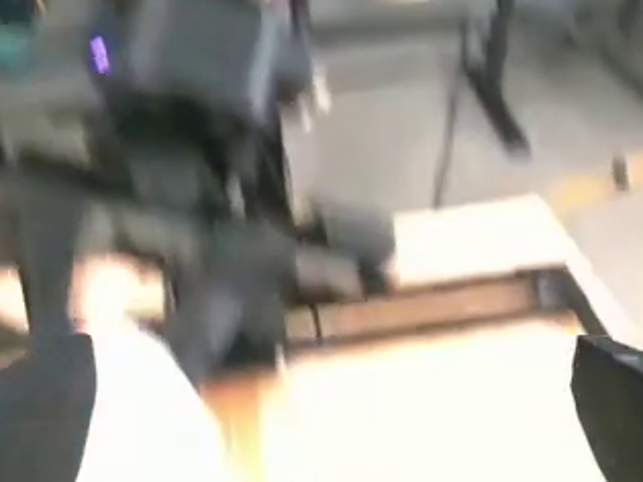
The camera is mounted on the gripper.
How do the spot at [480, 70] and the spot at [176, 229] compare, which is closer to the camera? The spot at [176, 229]
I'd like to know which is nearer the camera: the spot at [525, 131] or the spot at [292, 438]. The spot at [292, 438]
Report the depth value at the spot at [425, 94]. 269 centimetres
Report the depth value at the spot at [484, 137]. 259 centimetres
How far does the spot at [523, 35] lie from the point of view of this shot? 331 centimetres
